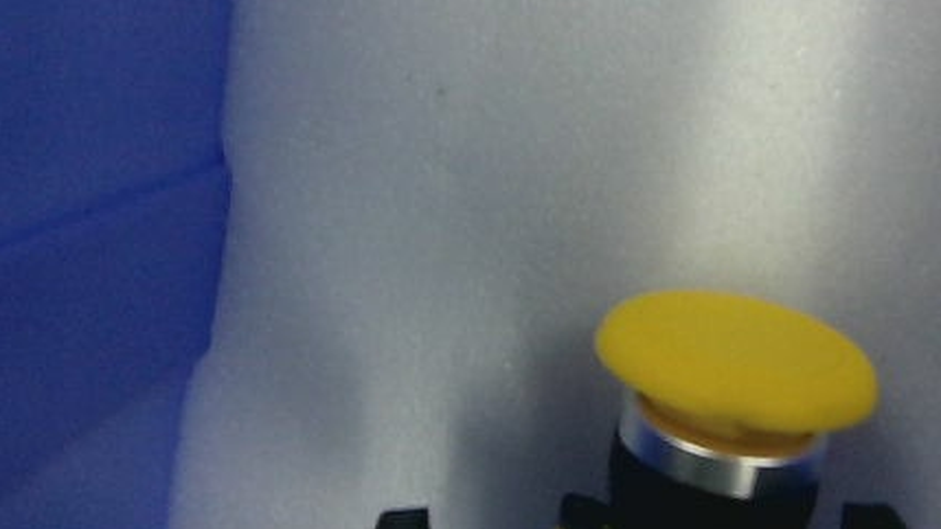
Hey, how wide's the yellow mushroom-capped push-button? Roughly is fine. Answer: 4 cm
